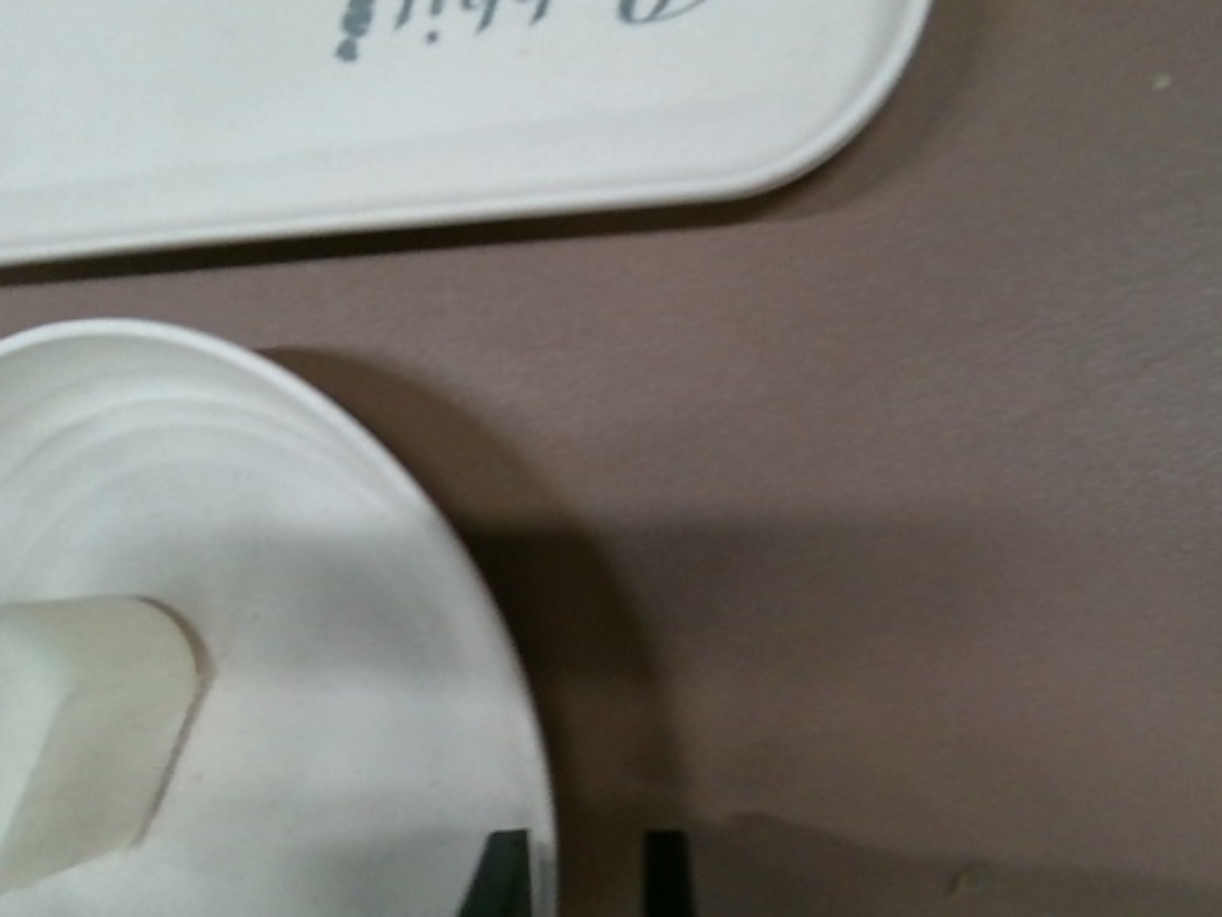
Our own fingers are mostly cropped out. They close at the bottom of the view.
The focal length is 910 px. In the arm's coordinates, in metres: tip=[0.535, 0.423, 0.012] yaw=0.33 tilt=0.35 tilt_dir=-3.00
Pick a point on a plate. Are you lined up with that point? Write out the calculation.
Plate: at (92, 454)
Spot straight below the gripper: (612, 856)
Error right in the image ~ -0.118 m
Error up in the image ~ 0.081 m
Image right, in the arm's axes = (cos(yaw), sin(yaw)) = (cos(0.33), sin(0.33)) = (0.946, 0.324)
Image up, in the arm's axes = (-sin(yaw), cos(yaw)) = (-0.324, 0.946)
Move = error right * image right + error up * image up = -0.118 * (0.946, 0.324) + 0.081 * (-0.324, 0.946) = (-0.138, 0.038) m
Target = tip + move = (0.535, 0.423) + (-0.138, 0.038) = (0.397, 0.461) m
Distance to move = sqrt((-0.138)**2 + 0.038**2) = 0.143 m
Lined up (within 0.02 m)? 0.143 >= 0.02, so no
